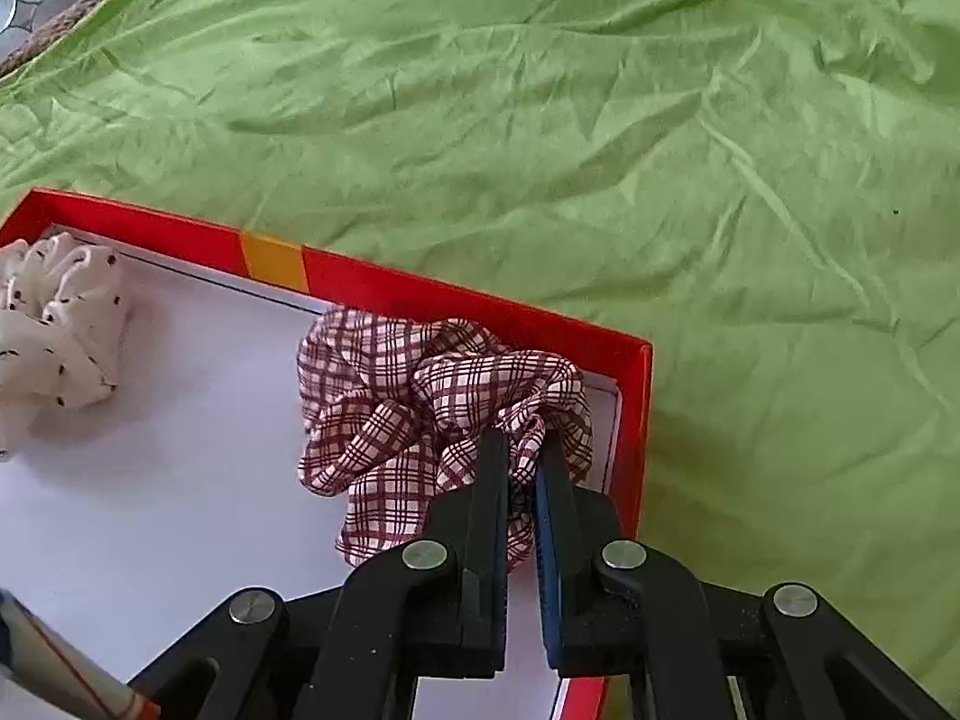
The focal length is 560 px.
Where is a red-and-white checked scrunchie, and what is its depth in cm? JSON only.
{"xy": [422, 400], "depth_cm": 13.1}
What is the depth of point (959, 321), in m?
0.192
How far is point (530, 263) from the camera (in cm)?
20.4
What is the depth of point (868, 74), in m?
0.288
